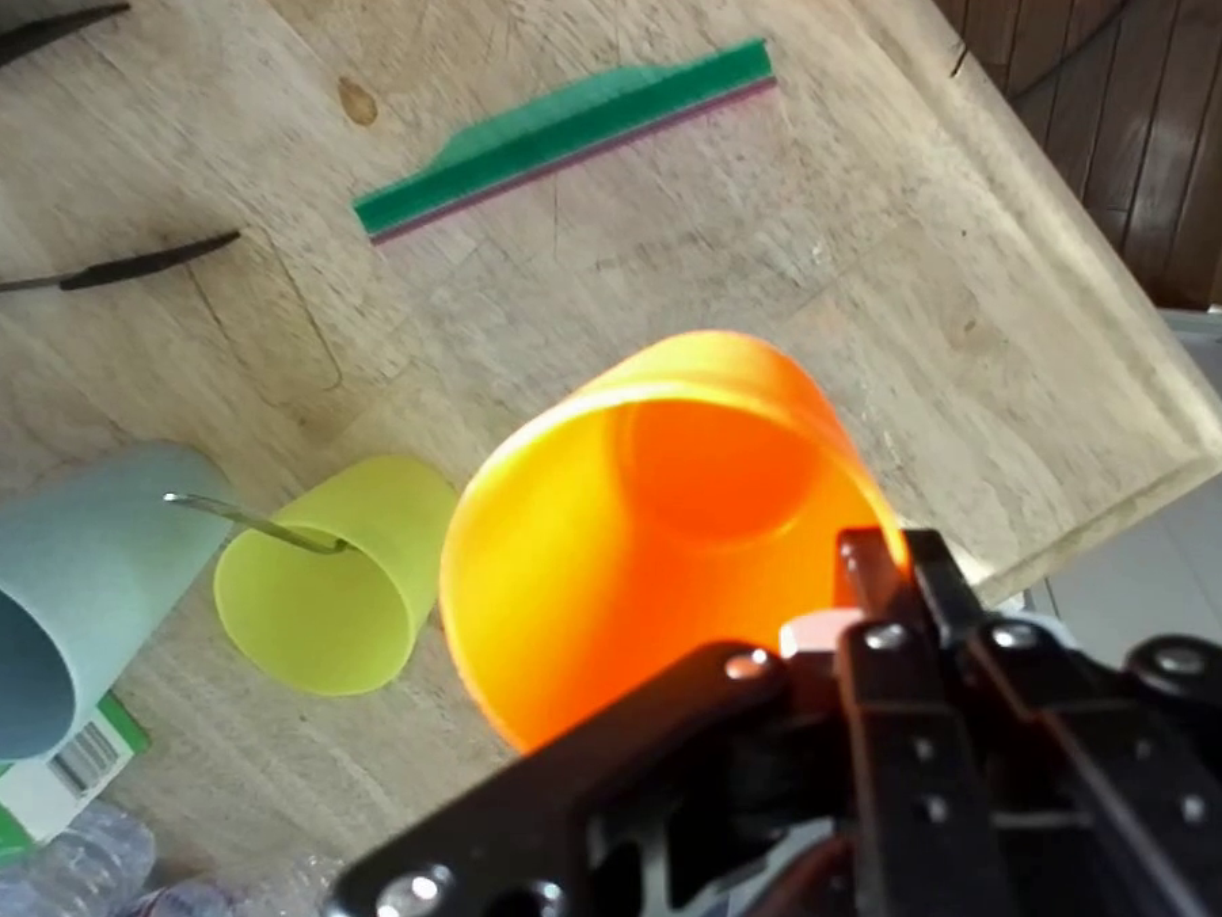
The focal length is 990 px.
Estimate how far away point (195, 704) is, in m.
0.516
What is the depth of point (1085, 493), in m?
0.399
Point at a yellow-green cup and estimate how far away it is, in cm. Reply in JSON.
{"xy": [332, 577], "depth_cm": 38.8}
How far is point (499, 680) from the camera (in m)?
0.179
